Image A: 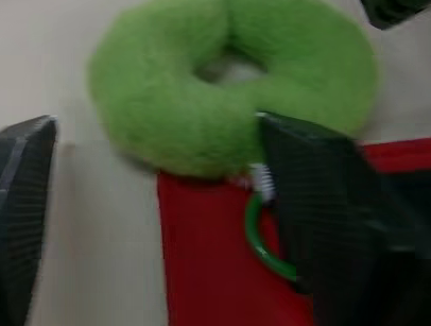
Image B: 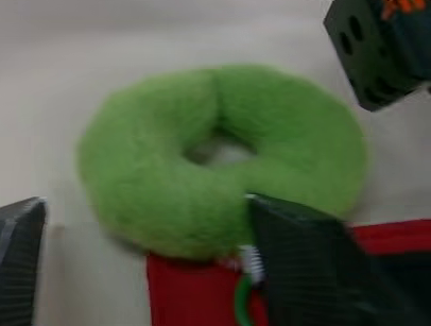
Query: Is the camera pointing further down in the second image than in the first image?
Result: no
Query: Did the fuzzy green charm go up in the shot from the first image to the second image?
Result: no
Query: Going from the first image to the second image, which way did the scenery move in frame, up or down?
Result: down
